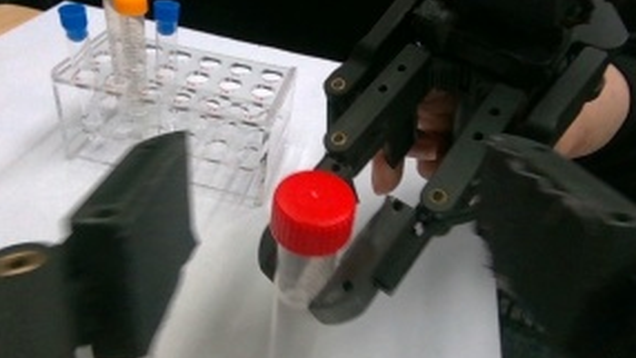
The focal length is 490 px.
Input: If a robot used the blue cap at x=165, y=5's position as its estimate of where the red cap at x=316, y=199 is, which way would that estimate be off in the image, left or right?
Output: left
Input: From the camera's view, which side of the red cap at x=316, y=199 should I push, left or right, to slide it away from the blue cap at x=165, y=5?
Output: left
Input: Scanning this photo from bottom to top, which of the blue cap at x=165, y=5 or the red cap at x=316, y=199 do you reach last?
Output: the blue cap
